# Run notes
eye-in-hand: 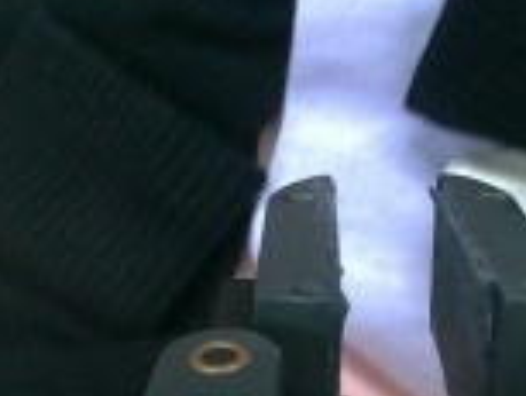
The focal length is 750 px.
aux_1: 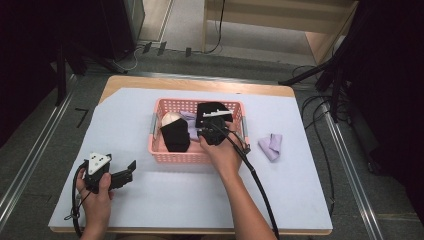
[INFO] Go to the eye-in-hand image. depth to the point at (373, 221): 14.6 centimeters.
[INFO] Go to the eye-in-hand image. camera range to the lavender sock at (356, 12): 15.9 centimeters.
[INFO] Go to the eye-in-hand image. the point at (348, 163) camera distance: 15.4 centimeters.
